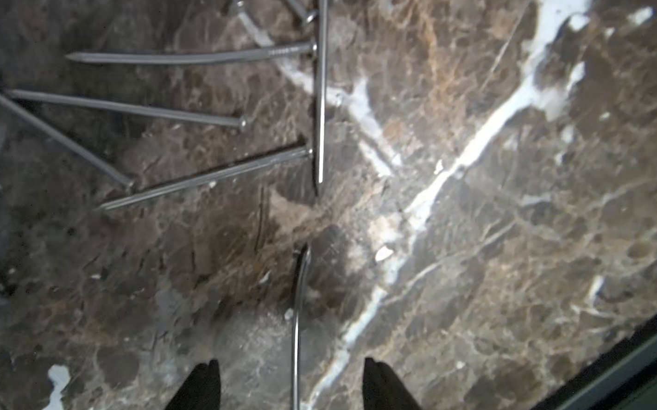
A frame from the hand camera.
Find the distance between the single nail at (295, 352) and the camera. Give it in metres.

0.119

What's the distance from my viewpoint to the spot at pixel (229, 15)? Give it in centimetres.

8.9

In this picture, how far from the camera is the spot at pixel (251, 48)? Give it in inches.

3.6

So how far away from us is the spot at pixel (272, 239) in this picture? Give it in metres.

0.108

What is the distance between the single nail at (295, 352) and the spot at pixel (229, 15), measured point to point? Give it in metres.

0.111

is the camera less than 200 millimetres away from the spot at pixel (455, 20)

yes

